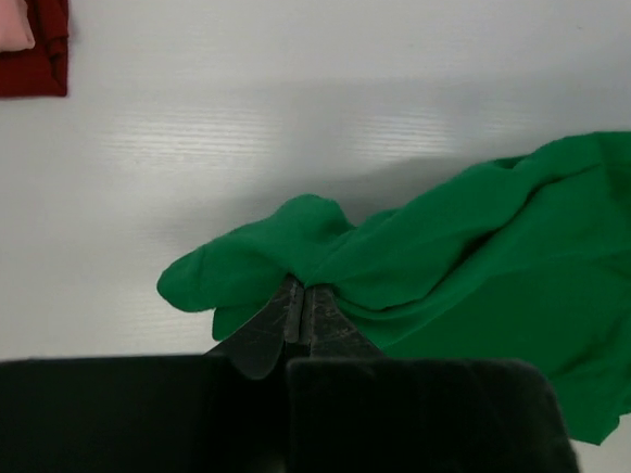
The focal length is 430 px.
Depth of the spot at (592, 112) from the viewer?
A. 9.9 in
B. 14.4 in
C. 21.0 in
B
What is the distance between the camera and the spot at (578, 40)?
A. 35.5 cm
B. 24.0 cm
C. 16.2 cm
A
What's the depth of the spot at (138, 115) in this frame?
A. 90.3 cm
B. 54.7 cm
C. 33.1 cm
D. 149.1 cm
C
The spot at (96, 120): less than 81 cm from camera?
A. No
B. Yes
B
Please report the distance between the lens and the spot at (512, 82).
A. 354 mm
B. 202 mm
A
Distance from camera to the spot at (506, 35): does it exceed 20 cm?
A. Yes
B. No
A
